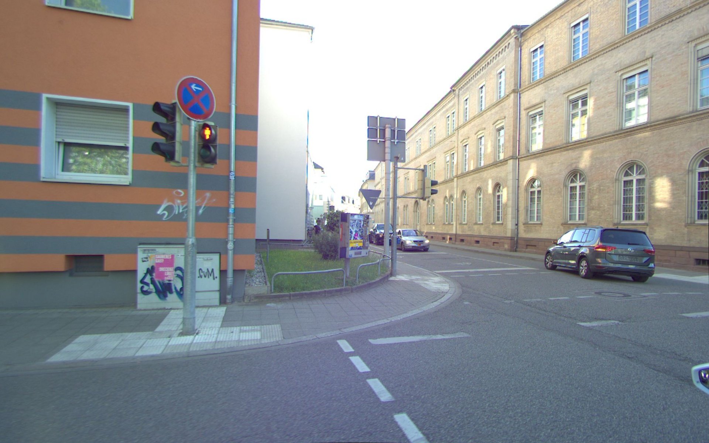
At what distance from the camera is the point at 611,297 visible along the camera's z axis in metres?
8.01

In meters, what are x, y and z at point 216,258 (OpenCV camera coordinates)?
(-2.57, 0.60, 6.62)

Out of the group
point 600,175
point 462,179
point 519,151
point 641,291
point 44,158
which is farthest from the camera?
point 462,179

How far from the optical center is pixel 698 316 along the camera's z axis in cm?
635

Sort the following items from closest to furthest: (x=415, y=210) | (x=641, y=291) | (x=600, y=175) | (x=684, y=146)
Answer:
(x=641, y=291) < (x=684, y=146) < (x=600, y=175) < (x=415, y=210)

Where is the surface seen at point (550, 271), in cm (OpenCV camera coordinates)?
(652, 153, 1228)

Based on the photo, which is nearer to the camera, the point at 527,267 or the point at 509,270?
the point at 509,270

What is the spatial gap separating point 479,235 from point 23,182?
2638 centimetres

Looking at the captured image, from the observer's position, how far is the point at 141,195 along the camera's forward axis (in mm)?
6319

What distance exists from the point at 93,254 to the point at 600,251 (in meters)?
12.4

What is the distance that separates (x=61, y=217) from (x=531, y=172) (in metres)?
22.8

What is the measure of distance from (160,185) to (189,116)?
1.87 meters

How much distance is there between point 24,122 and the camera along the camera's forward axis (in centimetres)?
587

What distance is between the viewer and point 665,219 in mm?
15178

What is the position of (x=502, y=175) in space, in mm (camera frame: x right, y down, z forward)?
(9898, -3216, 24733)

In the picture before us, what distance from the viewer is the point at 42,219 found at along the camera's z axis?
234 inches

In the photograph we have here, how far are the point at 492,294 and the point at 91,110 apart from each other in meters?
8.74

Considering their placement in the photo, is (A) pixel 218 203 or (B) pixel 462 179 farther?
(B) pixel 462 179

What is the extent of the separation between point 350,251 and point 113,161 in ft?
16.7

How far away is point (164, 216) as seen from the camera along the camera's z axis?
6451 mm

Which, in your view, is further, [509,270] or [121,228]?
[509,270]

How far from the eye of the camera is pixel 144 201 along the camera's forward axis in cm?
638

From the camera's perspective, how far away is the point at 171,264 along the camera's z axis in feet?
20.8
